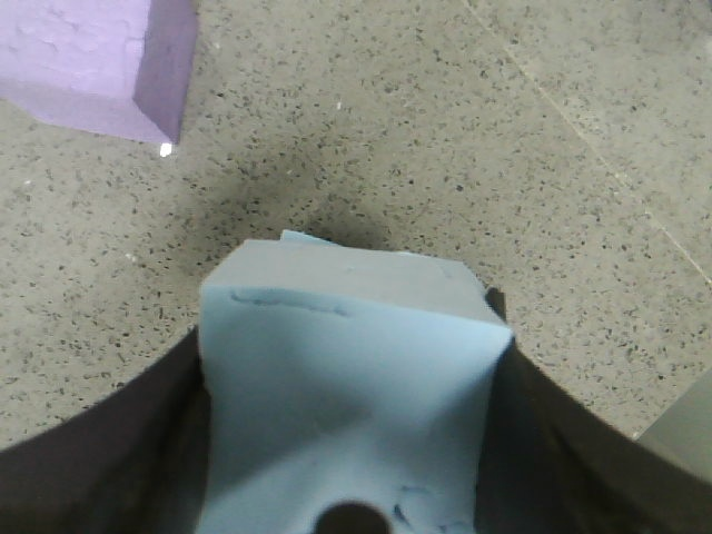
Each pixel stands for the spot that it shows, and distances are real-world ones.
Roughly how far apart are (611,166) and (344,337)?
0.22 meters

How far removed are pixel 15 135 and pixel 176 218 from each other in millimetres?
80

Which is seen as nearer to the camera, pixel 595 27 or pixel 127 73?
pixel 127 73

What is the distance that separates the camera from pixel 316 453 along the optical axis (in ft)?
0.33

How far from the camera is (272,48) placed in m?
0.26

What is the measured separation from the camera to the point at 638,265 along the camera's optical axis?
261mm

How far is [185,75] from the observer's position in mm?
244

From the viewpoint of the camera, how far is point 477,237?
257 mm

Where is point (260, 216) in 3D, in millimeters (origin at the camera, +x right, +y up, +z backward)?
(-44, 12, -250)

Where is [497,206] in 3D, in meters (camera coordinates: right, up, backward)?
(0.067, 0.017, -0.259)

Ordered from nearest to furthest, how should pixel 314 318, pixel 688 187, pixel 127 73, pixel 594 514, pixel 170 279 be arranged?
1. pixel 594 514
2. pixel 314 318
3. pixel 127 73
4. pixel 170 279
5. pixel 688 187

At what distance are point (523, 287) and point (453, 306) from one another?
0.17 meters

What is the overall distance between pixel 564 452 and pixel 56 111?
22.5 cm

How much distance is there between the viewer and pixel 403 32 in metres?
0.26

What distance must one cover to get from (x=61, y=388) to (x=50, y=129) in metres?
0.11

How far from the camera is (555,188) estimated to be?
0.858 feet

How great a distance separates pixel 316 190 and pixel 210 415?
0.16 meters

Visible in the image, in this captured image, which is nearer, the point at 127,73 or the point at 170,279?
the point at 127,73

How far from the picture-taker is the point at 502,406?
0.10 m

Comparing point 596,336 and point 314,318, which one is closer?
point 314,318

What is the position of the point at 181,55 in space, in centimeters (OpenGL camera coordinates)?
(-7.5, 8.0, -23.6)

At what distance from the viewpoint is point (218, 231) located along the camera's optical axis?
0.25m

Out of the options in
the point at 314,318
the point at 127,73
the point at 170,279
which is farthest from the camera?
the point at 170,279
